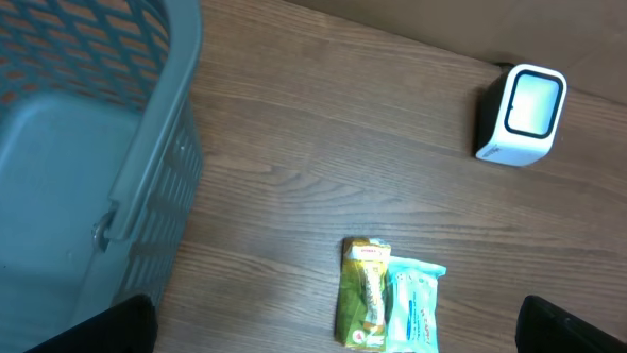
**Estimate depth: the grey plastic shopping basket near (x=97, y=150).
a) 20.3 centimetres b) 9.7 centimetres c) 89.0 centimetres d) 42.5 centimetres**
d

**Give the horizontal offset in the image from the fingertips to the grey plastic shopping basket near (x=97, y=150).
a) 29.0 centimetres left b) 29.0 centimetres right**
a

